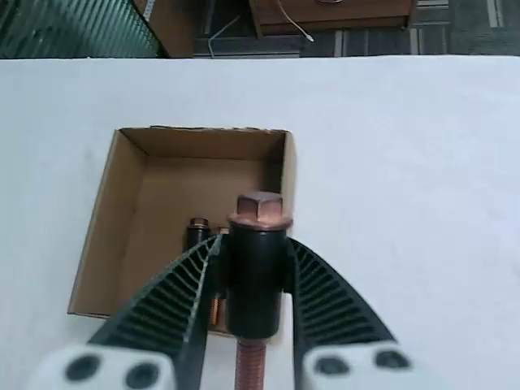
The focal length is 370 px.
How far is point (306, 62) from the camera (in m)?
0.37
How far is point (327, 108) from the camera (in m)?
0.34
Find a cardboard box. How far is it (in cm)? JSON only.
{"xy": [168, 175], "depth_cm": 34.2}
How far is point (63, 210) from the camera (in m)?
0.35
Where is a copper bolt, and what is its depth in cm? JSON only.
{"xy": [249, 366], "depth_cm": 13.5}
